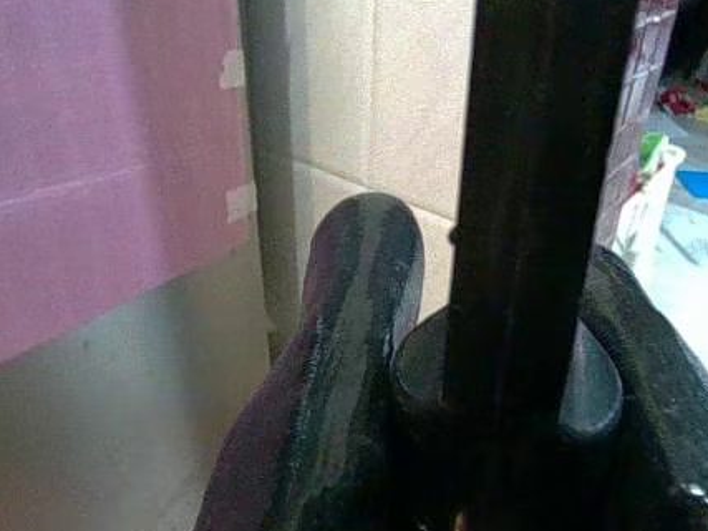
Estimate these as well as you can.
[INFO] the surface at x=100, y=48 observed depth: 524 mm.
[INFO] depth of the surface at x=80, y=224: 562 mm.
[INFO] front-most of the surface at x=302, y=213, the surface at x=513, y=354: The surface at x=513, y=354.
